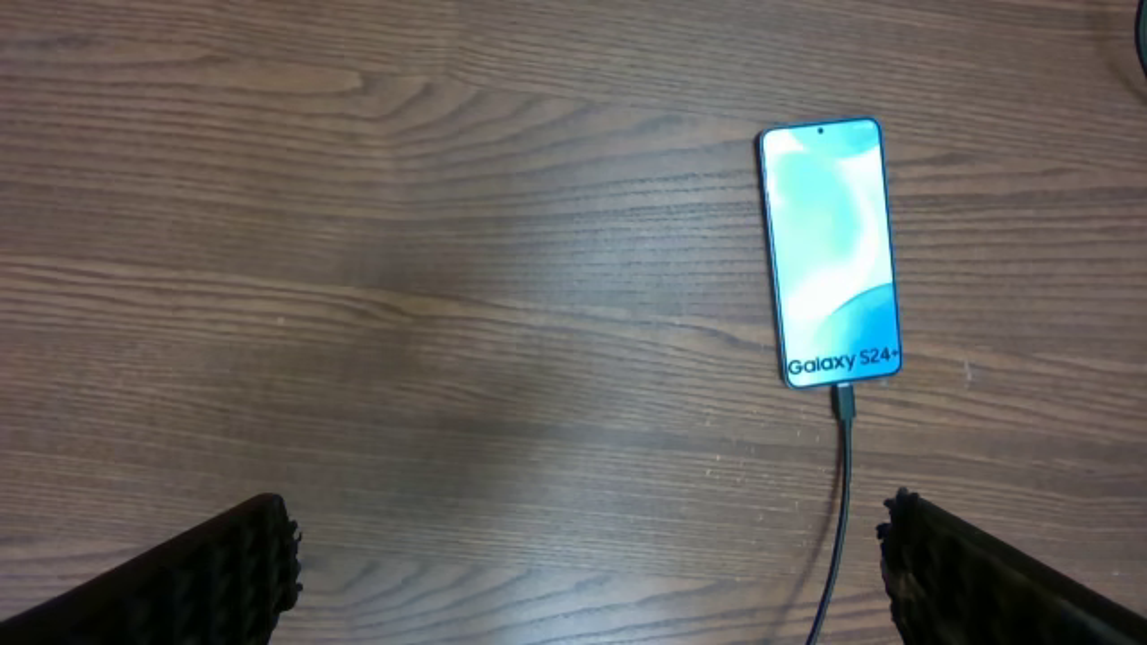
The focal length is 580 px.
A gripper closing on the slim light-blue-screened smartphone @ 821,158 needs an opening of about 0.073 metres.
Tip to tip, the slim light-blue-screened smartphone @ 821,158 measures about 0.155 metres.
